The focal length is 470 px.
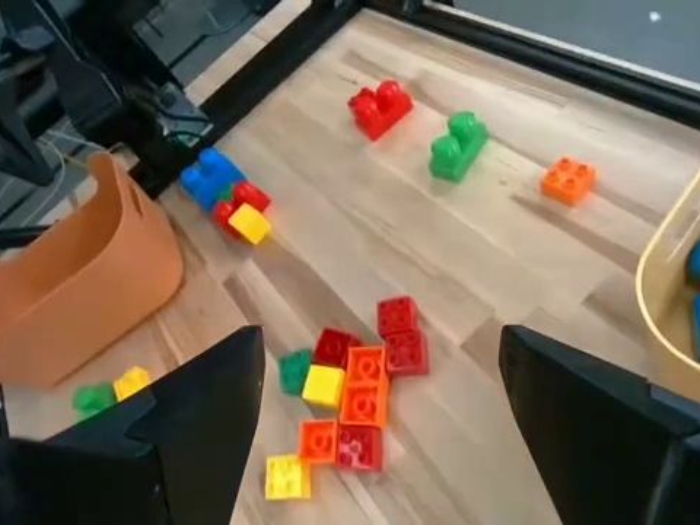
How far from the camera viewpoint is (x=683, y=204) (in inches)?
10.41

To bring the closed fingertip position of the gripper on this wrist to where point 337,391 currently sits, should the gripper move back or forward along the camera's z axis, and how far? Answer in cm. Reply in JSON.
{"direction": "forward", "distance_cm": 28.1}

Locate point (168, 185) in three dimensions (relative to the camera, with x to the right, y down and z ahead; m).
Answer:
(-0.263, -0.111, 0.678)

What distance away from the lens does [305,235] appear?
52.5 cm

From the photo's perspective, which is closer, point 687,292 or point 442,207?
point 687,292

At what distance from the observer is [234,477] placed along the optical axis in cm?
8.6

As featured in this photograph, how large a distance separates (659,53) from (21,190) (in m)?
3.151

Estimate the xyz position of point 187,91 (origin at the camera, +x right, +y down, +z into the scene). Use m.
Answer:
(-0.272, -0.286, 0.784)

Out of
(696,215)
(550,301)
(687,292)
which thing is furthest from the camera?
(550,301)

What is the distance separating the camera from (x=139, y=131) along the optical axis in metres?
0.612

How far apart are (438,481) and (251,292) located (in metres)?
0.272

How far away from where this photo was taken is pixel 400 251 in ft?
1.529

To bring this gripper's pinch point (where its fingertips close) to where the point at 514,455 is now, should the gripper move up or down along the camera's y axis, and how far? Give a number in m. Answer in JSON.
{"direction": "down", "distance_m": 0.121}

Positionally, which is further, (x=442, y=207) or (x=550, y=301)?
(x=442, y=207)

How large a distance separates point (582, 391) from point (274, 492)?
0.357 m

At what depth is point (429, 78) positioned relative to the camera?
56.9cm

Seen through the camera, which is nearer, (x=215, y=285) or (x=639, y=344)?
(x=639, y=344)

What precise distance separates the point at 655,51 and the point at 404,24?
4.446 ft

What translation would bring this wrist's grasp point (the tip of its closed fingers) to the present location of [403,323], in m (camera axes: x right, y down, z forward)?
(0.037, 0.033, 0.298)

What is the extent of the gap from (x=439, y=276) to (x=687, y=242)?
0.191m

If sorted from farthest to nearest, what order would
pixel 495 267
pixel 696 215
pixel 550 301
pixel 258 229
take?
pixel 258 229
pixel 495 267
pixel 550 301
pixel 696 215

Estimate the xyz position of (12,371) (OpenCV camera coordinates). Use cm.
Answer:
(-35.5, 11.4, 48.7)

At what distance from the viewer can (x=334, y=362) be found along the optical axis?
16.15 inches

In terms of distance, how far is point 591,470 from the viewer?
75 mm

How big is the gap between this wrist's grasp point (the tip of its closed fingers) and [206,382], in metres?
0.047

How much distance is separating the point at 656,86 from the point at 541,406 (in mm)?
455

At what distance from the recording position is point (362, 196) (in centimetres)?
52.0
